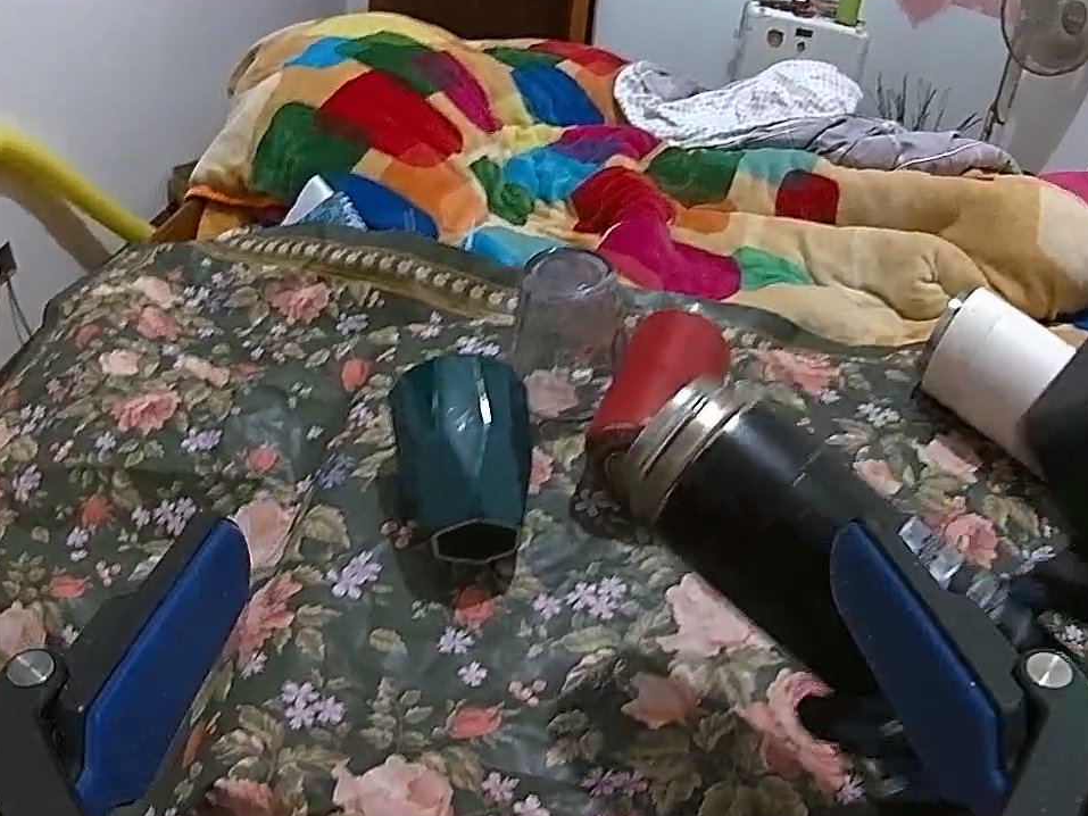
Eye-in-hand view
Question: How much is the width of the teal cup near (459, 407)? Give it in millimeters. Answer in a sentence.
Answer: The estimated width of the teal cup near (459, 407) is 65 millimeters.

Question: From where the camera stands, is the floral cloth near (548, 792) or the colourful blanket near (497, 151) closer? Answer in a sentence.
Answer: Comparing how far the floral cloth near (548, 792) and the colourful blanket near (497, 151) are from the camera, the nearer is the floral cloth.

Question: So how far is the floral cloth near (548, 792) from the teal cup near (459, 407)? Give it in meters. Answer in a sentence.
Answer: Taking depth into account, the floral cloth near (548, 792) and the teal cup near (459, 407) are 0.18 meters apart.

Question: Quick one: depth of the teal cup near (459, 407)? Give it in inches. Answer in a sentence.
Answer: The z-distance from the camera to the teal cup near (459, 407) is 13 inches.

